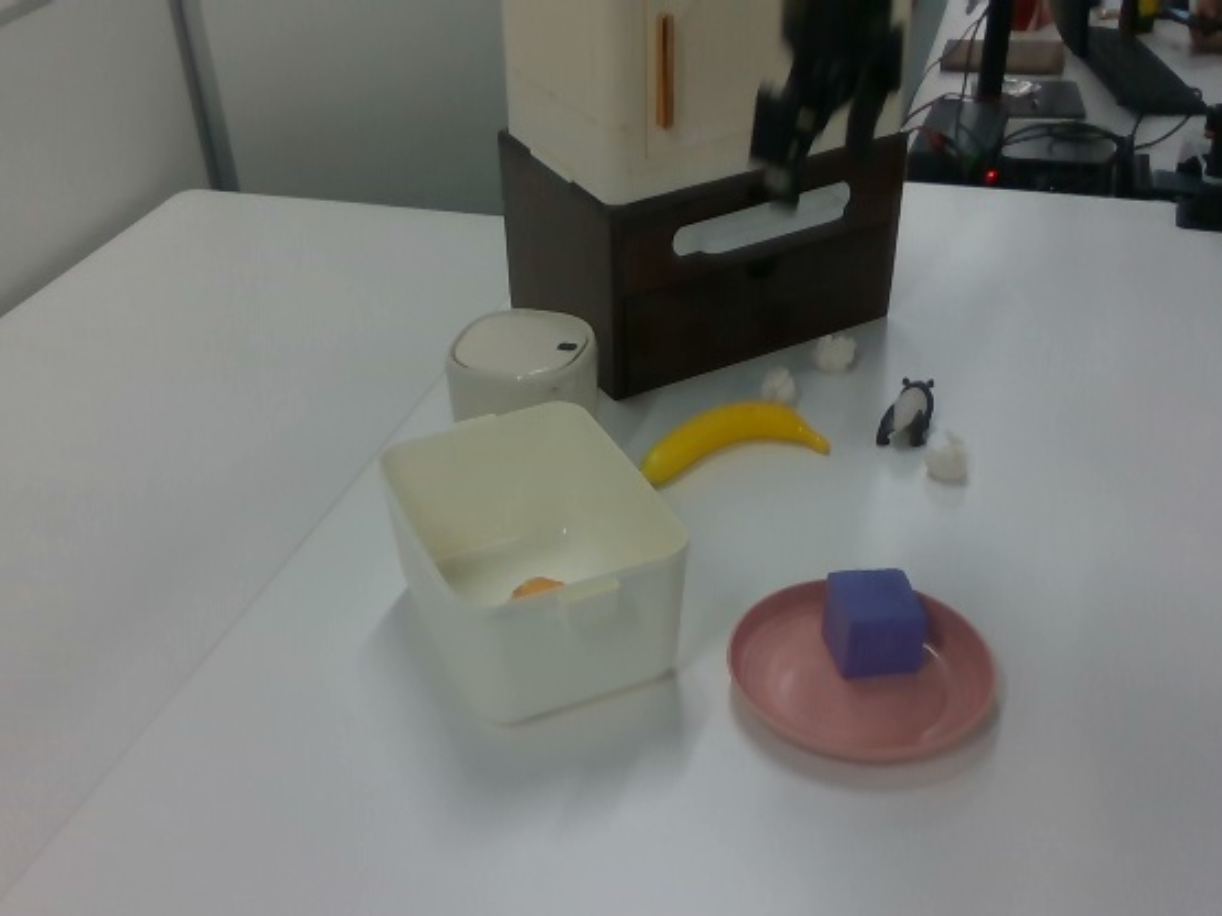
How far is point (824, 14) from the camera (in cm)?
89.7
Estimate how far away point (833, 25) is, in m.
0.90
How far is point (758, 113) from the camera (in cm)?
94.0
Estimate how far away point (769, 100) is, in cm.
92.9
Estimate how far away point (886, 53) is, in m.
0.99
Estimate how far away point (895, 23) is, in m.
0.97
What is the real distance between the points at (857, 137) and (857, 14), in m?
0.15
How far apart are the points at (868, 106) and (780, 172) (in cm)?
9.9
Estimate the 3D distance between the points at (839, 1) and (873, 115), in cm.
14.1
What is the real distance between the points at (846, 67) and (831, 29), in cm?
5.5
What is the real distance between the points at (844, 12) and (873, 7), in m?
0.02
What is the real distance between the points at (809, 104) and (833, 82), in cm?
2.2
